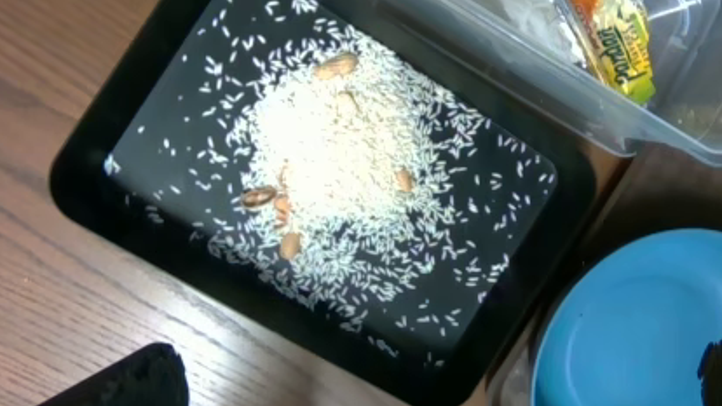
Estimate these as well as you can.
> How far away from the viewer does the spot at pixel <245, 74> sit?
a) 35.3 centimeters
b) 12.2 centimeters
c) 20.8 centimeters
a
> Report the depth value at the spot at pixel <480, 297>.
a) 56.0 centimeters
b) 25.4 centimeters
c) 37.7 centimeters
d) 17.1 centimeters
c
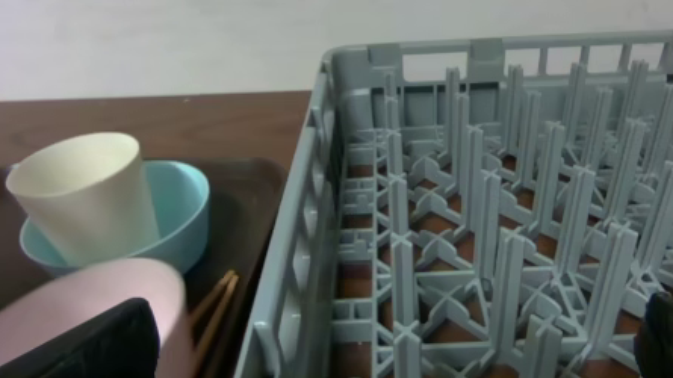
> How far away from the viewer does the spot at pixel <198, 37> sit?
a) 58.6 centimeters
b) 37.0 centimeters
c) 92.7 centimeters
a
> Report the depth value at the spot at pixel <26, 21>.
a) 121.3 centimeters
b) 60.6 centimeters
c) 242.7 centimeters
b
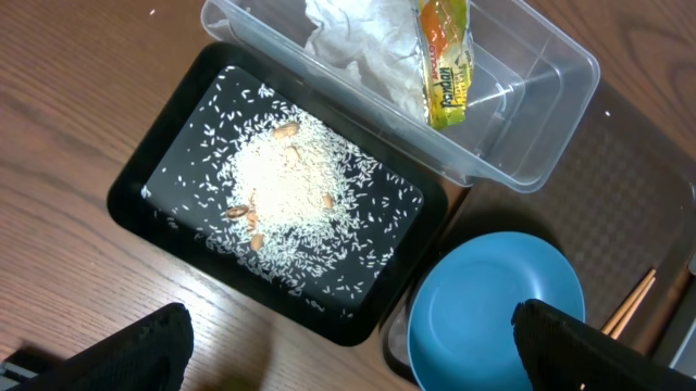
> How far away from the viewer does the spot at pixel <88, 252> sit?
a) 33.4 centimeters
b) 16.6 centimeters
a
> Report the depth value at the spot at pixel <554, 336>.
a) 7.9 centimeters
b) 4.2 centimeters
a
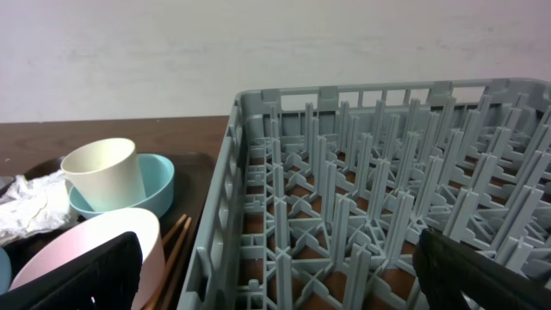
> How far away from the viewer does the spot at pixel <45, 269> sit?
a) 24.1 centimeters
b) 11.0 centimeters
a
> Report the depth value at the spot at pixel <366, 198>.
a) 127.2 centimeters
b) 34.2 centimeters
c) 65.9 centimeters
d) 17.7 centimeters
b
